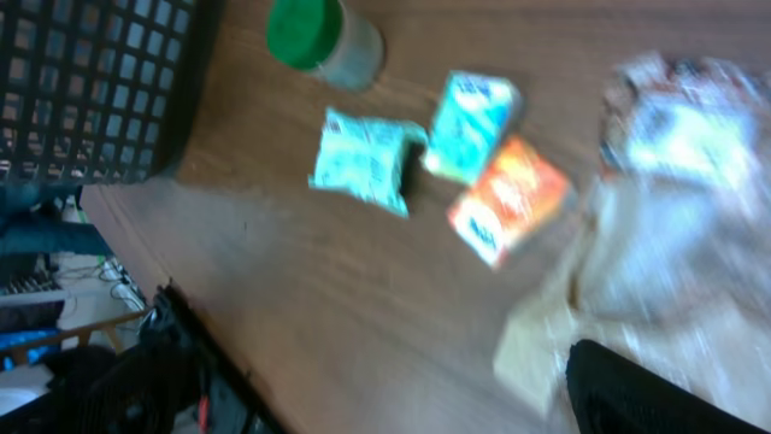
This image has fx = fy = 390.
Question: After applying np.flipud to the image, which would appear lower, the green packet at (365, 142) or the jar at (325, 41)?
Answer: The jar

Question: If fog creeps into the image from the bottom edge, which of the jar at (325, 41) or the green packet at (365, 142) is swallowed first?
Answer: The green packet

